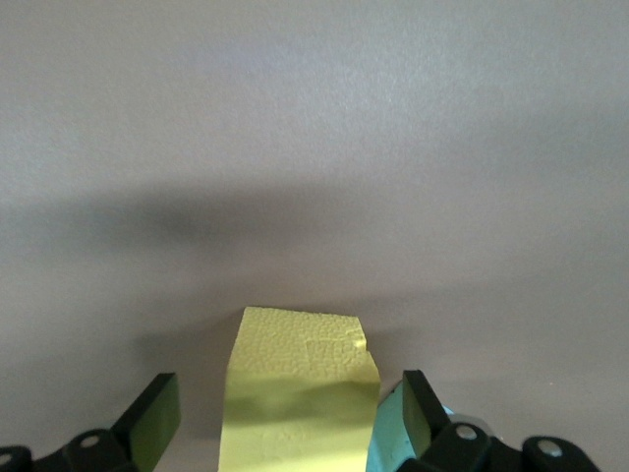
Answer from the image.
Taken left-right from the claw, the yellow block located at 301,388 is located 0.005 m right.
